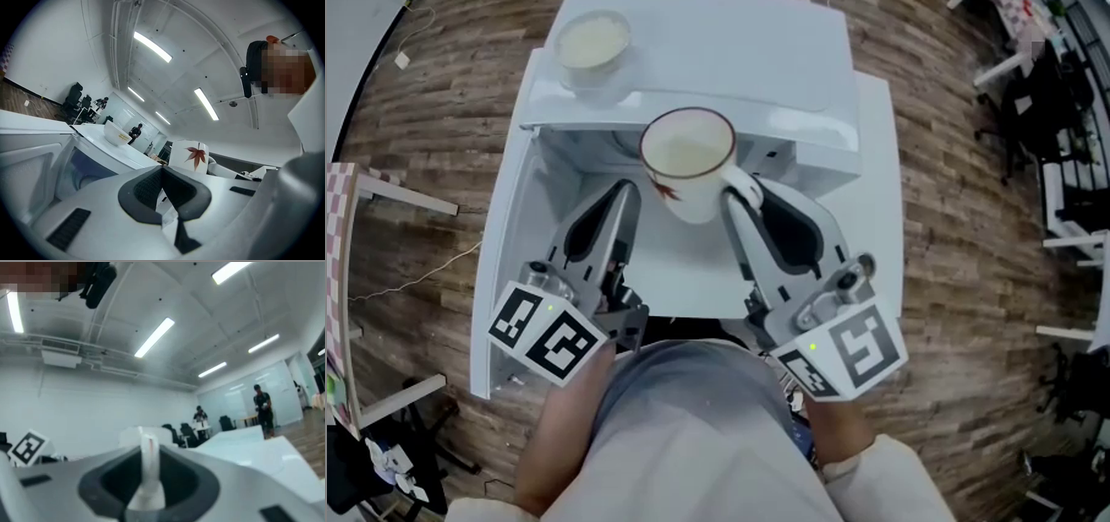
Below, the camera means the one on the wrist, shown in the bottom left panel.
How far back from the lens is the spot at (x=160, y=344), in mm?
Somewhere near 3601 millimeters.
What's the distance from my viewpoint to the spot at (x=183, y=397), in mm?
Depth: 5232 millimeters.
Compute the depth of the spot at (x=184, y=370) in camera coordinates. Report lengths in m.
Its depth is about 4.937 meters.
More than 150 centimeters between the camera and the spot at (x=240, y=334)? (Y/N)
Y
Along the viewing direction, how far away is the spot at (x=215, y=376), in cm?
Estimated at 535.3 centimeters.
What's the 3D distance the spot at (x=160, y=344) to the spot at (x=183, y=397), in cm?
~273.2 centimeters
